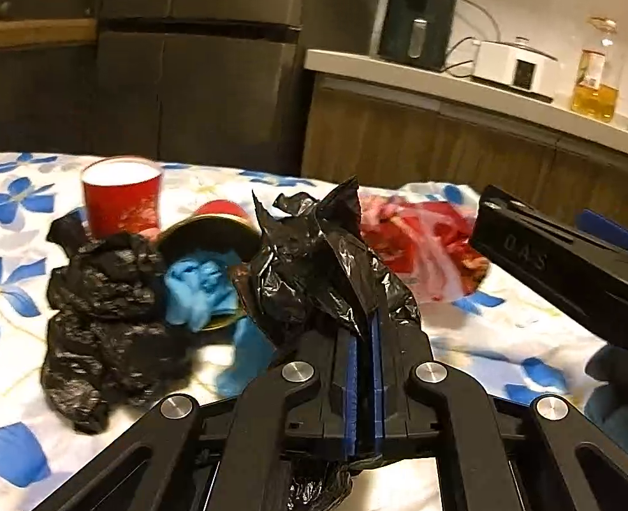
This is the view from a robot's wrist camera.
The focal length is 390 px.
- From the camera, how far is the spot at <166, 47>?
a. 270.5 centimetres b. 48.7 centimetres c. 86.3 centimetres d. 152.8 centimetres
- c
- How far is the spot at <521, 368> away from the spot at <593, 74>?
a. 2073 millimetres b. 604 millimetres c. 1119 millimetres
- c
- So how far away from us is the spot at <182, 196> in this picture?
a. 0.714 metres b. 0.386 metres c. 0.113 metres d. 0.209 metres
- b
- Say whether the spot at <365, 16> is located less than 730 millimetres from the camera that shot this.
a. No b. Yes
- a
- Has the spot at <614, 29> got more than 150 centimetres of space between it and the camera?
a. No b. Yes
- a
